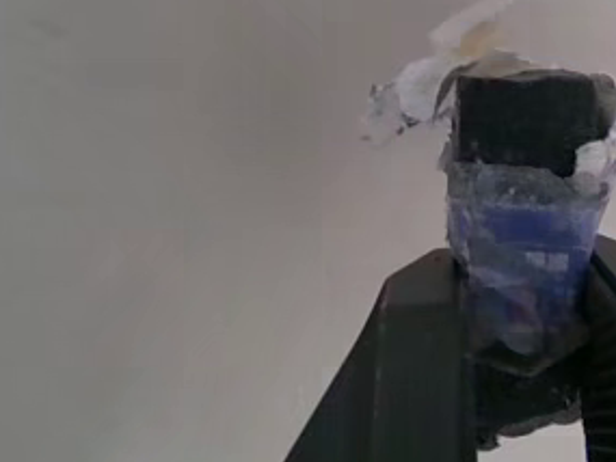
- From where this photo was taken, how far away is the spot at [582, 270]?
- 8 cm
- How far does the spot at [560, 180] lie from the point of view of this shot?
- 8 cm
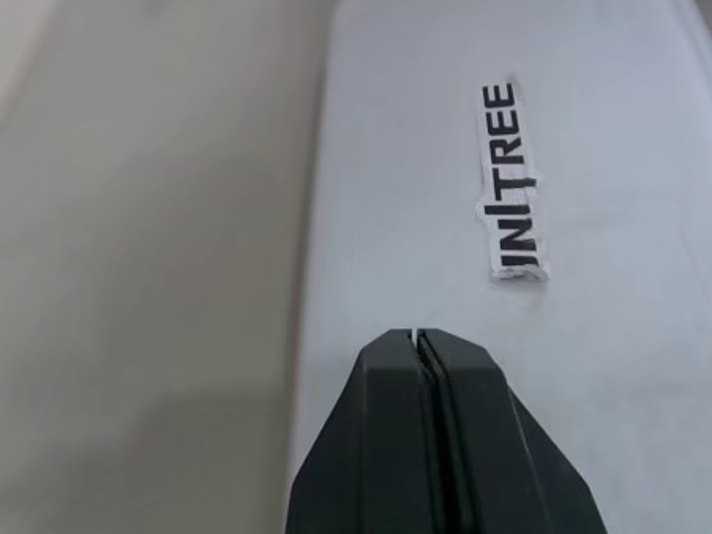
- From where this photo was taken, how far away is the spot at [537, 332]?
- 10 cm
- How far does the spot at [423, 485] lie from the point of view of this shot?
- 6 cm
